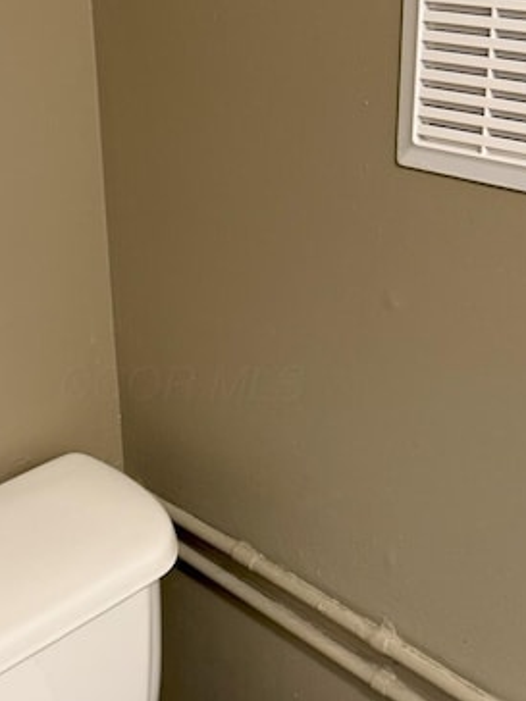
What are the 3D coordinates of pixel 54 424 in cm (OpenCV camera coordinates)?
(-24, 9, 143)

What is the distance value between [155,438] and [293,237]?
382 millimetres

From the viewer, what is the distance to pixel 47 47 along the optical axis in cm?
128

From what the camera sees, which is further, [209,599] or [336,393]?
[209,599]

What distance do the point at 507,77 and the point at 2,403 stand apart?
26.8 inches

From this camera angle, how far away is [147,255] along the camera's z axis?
4.48 feet

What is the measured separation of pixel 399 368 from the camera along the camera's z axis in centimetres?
114

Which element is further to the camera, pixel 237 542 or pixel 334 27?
pixel 237 542

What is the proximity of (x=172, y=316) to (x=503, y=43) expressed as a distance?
540 millimetres

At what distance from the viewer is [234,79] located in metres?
1.18

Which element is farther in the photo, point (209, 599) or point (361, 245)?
point (209, 599)

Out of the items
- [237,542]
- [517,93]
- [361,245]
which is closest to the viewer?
[517,93]

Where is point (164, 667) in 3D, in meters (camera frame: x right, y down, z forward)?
(-0.13, 0.41, 1.59)

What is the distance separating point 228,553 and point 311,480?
0.58ft

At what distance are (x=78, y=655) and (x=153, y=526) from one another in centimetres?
15

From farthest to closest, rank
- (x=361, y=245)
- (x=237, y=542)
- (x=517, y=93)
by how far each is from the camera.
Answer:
(x=237, y=542) → (x=361, y=245) → (x=517, y=93)

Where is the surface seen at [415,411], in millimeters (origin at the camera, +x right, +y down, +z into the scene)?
(138, 56, 1139)

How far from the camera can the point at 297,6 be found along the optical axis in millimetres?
1098

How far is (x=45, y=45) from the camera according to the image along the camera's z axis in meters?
1.27

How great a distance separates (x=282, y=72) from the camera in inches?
44.6

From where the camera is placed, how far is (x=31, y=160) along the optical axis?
51.2 inches

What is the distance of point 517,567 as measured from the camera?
3.66 feet

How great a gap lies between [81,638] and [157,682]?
0.15m
